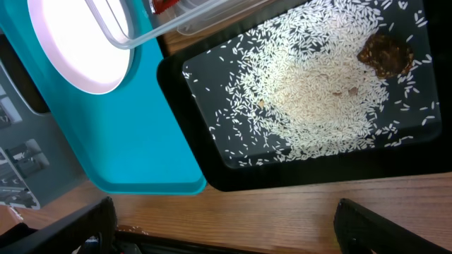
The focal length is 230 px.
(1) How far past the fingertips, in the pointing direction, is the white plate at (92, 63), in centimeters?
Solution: About 29 cm.
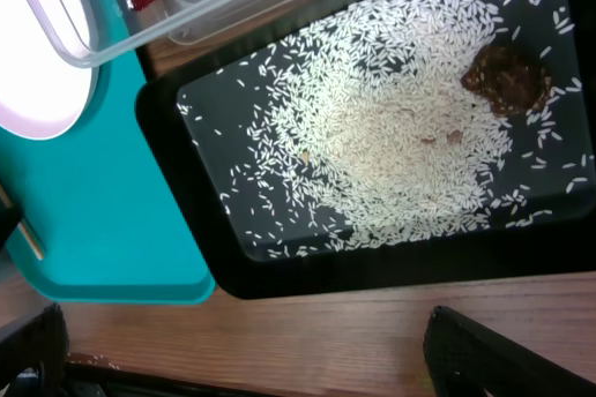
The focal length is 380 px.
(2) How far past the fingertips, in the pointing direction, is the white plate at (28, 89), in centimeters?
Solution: About 29 cm.
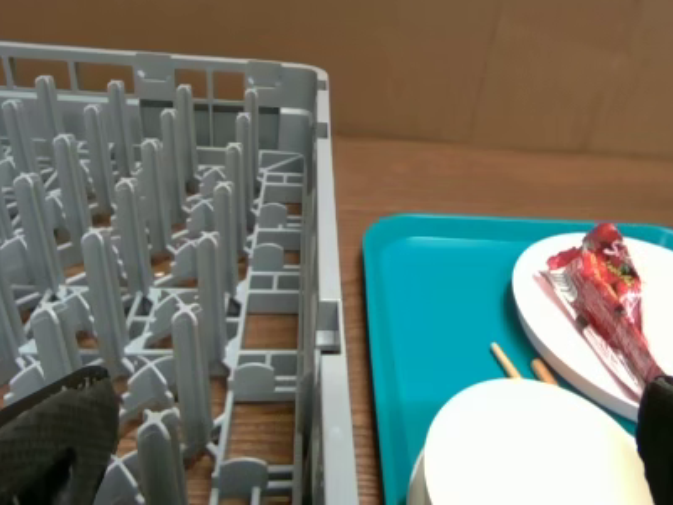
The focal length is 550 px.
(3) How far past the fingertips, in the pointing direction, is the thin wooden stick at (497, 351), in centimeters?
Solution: About 19 cm.
